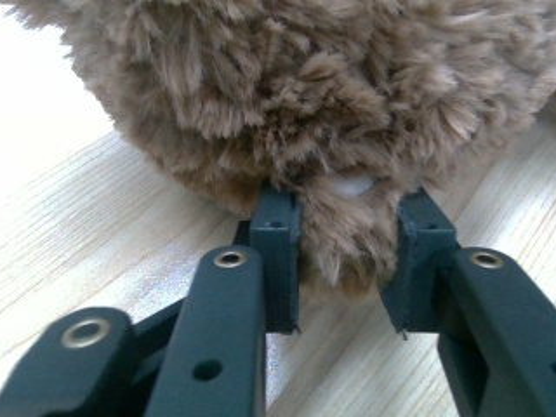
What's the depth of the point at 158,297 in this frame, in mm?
The point at 158,297 sits 121 mm from the camera.

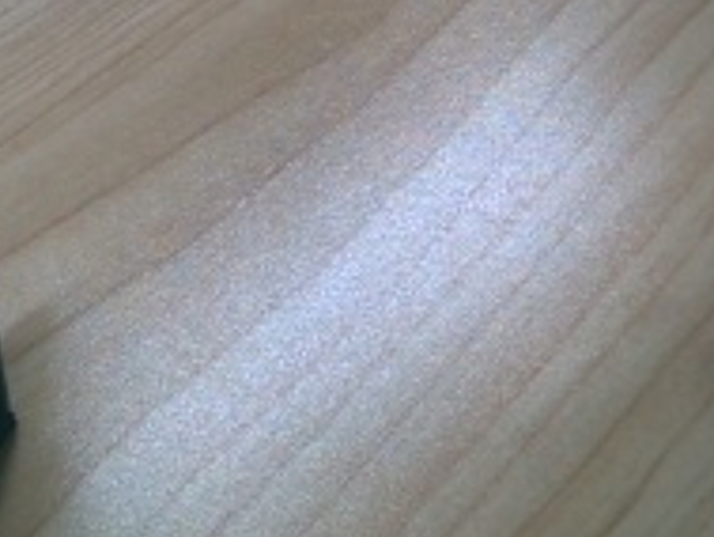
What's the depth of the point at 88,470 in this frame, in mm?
The point at 88,470 sits 93 mm from the camera.

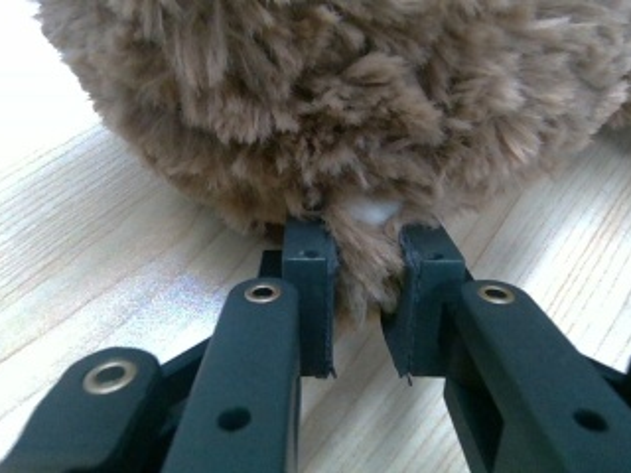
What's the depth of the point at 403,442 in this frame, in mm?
The point at 403,442 sits 102 mm from the camera.

